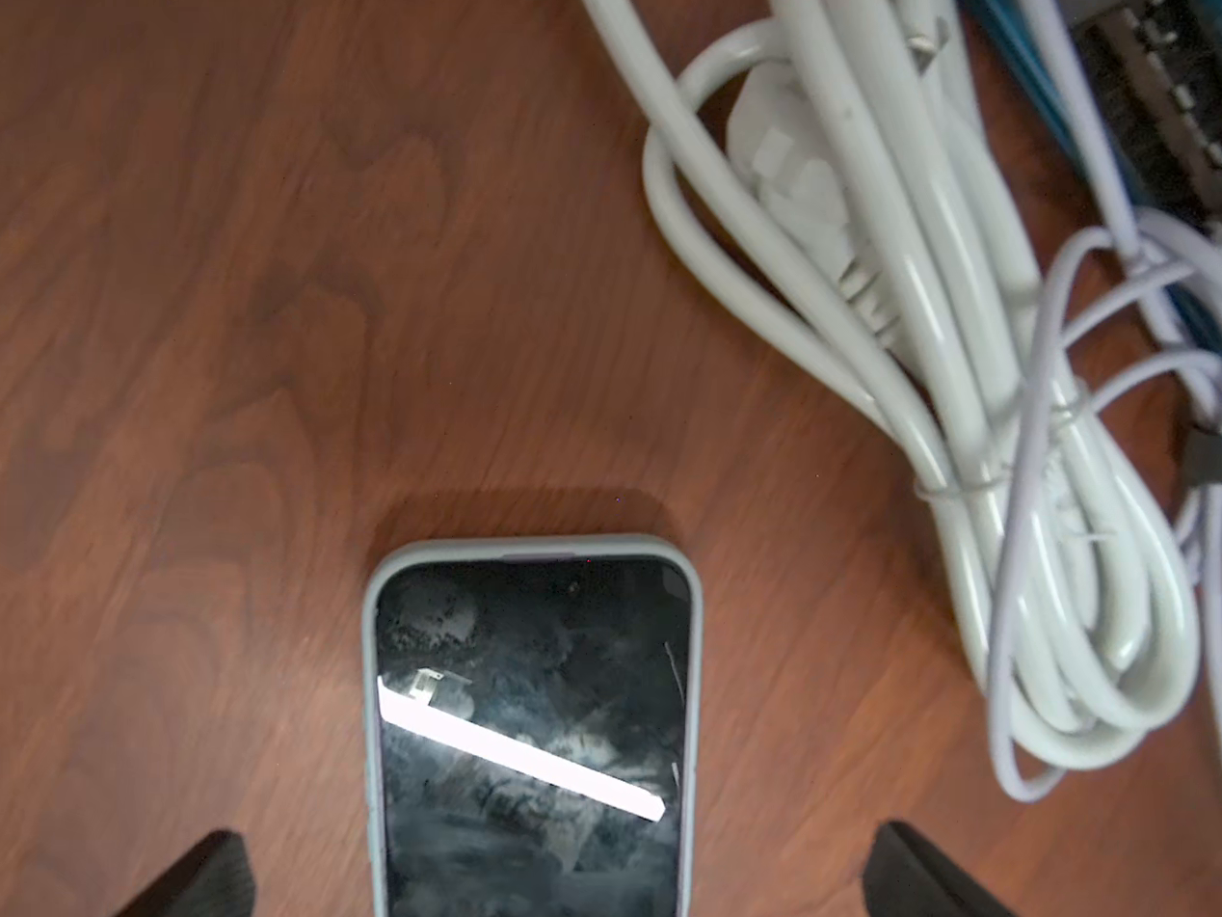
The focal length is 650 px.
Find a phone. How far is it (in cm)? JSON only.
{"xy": [531, 644], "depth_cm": 14.2}
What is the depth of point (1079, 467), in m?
0.134
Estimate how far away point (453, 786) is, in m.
0.146
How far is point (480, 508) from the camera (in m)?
0.144
